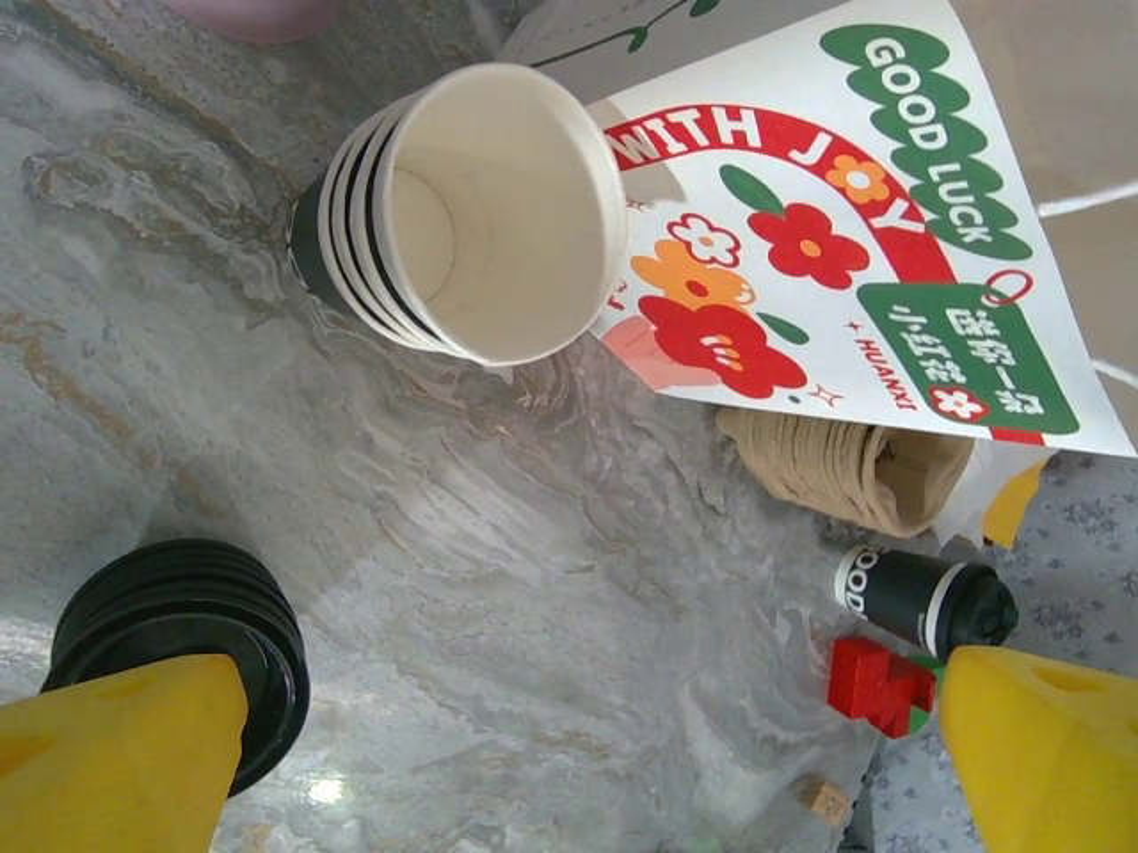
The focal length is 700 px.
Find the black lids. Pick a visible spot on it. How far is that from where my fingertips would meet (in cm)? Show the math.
Where the fingertips would meet: at (587, 690), depth: about 9.3 cm
Black lids: at (178, 606), depth: about 25.2 cm
Forward = object depth - fingertip depth = 25.2 - 9.3 = 15.9 cm
Right of the fingertips: about -14.7 cm
Down from the fingertips: about 3.0 cm
Distance = sqrt(forward^2 + right^2 + down^2) = sqrt(15.9^2 + (-14.7)^2 + 3.0^2) = 21.9 cm
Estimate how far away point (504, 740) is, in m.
0.44
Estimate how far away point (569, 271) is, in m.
0.25
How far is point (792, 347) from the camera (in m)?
0.33
